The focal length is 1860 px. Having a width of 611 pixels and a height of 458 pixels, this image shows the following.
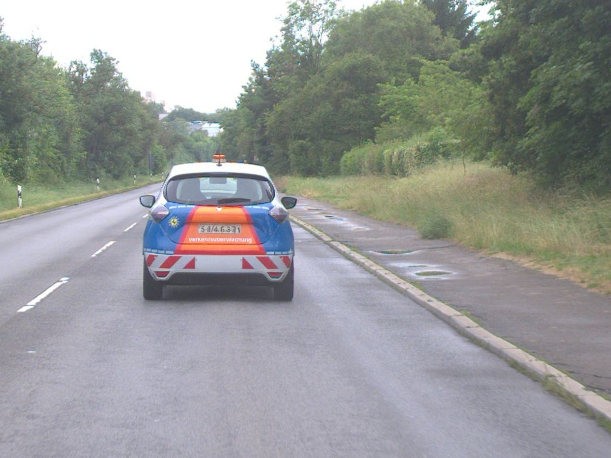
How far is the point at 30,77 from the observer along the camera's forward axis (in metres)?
74.9

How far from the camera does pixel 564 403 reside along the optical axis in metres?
12.1

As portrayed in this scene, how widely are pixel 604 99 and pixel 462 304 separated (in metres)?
15.0

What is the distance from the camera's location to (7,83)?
74529mm

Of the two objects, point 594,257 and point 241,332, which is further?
point 594,257

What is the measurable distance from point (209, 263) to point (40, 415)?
27.6ft

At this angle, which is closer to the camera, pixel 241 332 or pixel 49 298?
pixel 241 332

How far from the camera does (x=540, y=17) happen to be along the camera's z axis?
43.7 metres

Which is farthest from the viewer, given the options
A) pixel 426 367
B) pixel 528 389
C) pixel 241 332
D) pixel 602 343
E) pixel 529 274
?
pixel 529 274

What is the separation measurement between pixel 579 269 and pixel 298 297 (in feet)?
16.7

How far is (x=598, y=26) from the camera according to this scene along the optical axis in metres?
34.7

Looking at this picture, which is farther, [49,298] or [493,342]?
[49,298]

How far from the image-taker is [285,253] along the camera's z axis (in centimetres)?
1982

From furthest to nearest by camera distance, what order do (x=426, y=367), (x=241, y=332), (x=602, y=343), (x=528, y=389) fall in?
(x=241, y=332)
(x=602, y=343)
(x=426, y=367)
(x=528, y=389)

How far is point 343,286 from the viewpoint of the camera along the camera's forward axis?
23.5 m

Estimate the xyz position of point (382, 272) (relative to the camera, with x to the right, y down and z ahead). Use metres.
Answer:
(1.08, 0.61, 26.35)

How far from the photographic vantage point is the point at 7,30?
2936 inches

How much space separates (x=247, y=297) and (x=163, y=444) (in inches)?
422

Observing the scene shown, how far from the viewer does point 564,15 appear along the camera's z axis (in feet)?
117

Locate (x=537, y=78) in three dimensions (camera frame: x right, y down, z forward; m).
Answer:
(5.38, -3.47, 43.33)

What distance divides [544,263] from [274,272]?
269 inches

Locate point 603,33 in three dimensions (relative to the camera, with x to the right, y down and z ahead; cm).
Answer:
(556, -364, 3498)

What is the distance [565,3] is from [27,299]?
17895 millimetres
